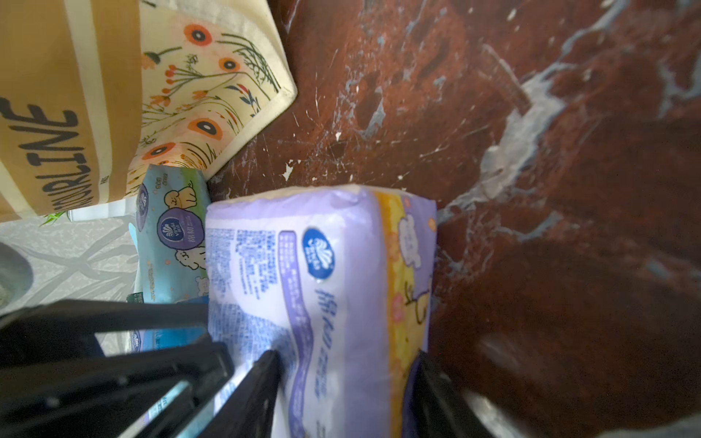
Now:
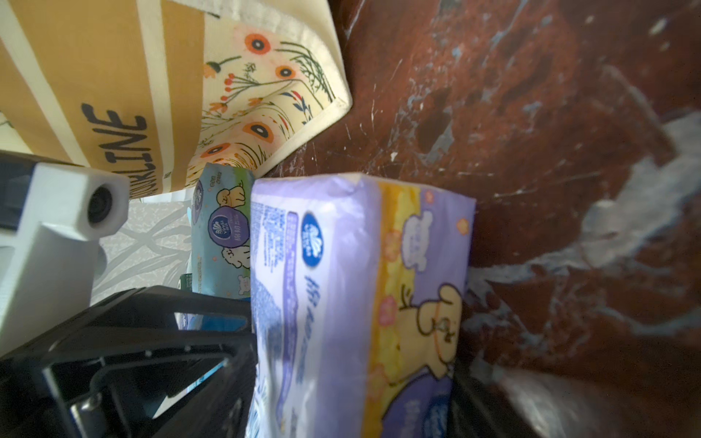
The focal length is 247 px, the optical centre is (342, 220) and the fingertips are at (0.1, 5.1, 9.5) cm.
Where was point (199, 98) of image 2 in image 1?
[138, 91]
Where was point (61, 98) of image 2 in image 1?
out of view
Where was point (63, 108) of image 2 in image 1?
out of view
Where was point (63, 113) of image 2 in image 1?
out of view
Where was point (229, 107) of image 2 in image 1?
[172, 100]
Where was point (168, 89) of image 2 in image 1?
[101, 80]
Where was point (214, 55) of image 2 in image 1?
[152, 45]
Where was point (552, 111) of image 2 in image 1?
[453, 83]
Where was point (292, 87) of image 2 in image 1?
[237, 80]
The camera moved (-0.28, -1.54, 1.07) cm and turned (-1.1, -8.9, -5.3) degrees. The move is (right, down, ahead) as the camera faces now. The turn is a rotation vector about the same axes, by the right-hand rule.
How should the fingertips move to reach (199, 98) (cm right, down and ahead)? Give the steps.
Match in image 1: (138, 91)
Lens distortion: small
Without the rotation = (138, 91) rotated by (1.1, 8.9, 5.3) degrees = (205, 83)
Parallax in y = 83 - 98 = -15 px
Pixels from centre = 83 - 220 = -137 px
Depth = (focal length · move down - pixels from centre · move ahead) / parallax = (247 · (-1.54) - (-137) · 1.07) / (-15) = (-380.38 - (-146.59)) / (-15) = -233.79 / (-15) = 15.6 cm
Right of the camera ≈ -9.1 cm
Down from the camera ≈ -7.1 cm
From the fingertips = (right, down, depth) - fingertips = (-9.1, -7.1, 15.6) - (0.1, 5.1, 9.5) = (-9.2, -12.2, 6.1) cm
If I closed now, would that point be between the fingertips? no
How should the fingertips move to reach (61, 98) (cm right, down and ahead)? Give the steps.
Match in image 1: out of view, so can't triangulate
Depth ≈ 13.5 cm
Right of the camera ≈ -15.4 cm
Down from the camera ≈ -6.3 cm
From the fingertips = (right, down, depth) - fingertips = (-15.4, -6.3, 13.5) - (0.1, 5.1, 9.5) = (-15.5, -11.4, 4.0) cm
If I closed now, would that point be between the fingertips? no
